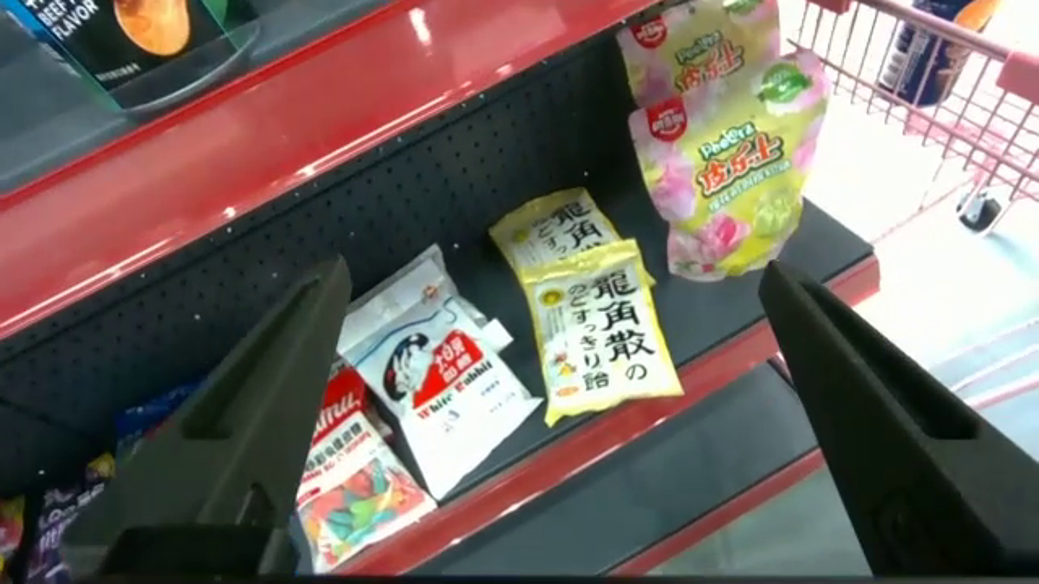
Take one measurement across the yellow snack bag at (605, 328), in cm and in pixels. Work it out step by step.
Physical size ≈ 12.3 cm
Endpoints: (537, 345), (656, 316)
Size in pixels = √((656 - 537)² + (345 - 316)²) = 122 px
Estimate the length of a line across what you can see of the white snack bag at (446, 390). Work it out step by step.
Physical size ≈ 21.6 cm
Endpoints: (377, 288), (489, 453)
Size in pixels = √((489 - 377)² + (453 - 288)²) = 199 px
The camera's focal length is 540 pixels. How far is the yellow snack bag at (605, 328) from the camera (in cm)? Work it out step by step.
Depth = focal length × physical size / size in pixels = 540 × 12.3 / 122 = 54.4 cm
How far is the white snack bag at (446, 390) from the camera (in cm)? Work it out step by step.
Depth = focal length × physical size / size in pixels = 540 × 21.6 / 199 = 58.6 cm
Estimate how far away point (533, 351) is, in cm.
56.8
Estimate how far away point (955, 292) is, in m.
1.022
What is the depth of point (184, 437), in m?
0.080
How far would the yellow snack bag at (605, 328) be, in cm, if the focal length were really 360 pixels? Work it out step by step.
Depth = focal length × physical size / size in pixels = 360 × 12.3 / 122 = 36.3 cm
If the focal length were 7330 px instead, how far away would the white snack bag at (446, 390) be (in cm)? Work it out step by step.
Depth = focal length × physical size / size in pixels = 7330 × 21.6 / 199 = 795.6 cm
